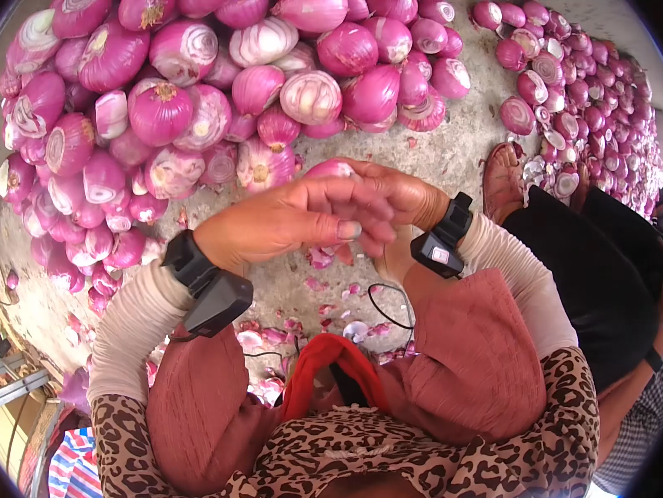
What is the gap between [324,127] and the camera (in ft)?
1.110

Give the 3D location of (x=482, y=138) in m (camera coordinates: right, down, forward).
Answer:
(0.334, -0.238, 0.448)

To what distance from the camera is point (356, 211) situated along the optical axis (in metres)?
0.220

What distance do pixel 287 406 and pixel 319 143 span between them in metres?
0.424

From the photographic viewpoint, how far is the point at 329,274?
21.60 inches

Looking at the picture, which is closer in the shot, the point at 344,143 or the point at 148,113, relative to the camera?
the point at 148,113

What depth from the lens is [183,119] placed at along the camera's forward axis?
21.0 centimetres

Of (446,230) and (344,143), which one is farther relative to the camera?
(344,143)

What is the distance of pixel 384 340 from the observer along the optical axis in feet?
2.163

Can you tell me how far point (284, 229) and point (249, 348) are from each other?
54.9 centimetres

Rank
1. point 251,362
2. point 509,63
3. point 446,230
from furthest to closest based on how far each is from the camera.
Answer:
point 251,362
point 509,63
point 446,230

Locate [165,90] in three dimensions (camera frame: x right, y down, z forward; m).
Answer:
(-0.165, -0.158, 0.178)

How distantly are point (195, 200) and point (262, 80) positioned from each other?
0.960 feet

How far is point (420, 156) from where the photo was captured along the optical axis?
0.458 metres

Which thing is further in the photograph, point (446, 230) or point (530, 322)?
point (446, 230)

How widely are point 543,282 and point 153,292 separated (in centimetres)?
42.2

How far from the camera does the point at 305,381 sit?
32.3 cm

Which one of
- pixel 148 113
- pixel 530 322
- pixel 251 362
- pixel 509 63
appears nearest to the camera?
pixel 148 113

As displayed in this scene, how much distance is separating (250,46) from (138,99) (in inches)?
5.57

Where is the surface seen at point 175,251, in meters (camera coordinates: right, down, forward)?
(-0.129, 0.003, 0.184)

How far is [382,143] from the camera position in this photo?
0.441 meters

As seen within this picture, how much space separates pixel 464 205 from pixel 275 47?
0.977ft

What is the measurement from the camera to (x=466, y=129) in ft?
1.444
